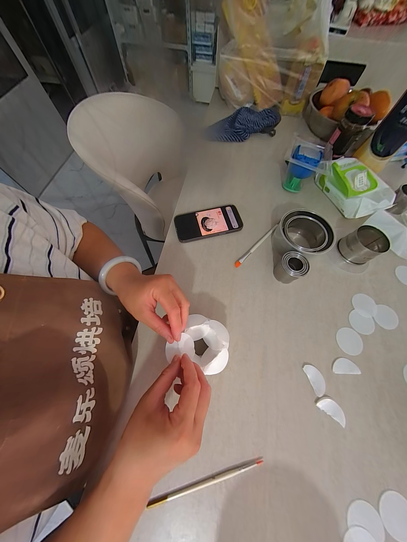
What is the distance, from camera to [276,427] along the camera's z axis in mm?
279

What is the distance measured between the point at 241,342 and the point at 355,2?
111.8 centimetres

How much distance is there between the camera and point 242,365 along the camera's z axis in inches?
12.26

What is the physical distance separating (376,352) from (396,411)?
0.090 m

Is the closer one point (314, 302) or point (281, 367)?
point (281, 367)

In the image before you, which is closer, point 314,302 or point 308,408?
point 308,408

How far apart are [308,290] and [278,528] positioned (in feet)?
1.184

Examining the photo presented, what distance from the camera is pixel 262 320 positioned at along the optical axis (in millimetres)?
342

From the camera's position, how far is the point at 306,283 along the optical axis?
14.81 inches

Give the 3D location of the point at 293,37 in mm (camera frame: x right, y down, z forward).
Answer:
(240, -627, 461)

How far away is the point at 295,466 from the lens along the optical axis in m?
0.261

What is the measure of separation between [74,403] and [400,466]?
48.2 cm

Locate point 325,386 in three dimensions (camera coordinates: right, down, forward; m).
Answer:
(0.212, 0.202, 0.300)

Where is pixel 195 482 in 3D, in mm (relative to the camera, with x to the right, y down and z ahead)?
(-12, 308, 250)

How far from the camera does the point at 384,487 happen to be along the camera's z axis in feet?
0.838

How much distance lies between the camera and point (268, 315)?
0.348 meters

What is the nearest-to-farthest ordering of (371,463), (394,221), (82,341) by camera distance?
1. (82,341)
2. (371,463)
3. (394,221)

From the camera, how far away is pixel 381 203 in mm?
409

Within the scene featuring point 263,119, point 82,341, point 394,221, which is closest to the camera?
point 82,341

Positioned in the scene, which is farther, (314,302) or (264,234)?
(264,234)

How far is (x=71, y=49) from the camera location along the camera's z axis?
1.541 metres

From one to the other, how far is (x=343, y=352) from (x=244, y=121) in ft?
2.232

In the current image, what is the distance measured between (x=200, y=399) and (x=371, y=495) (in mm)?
308
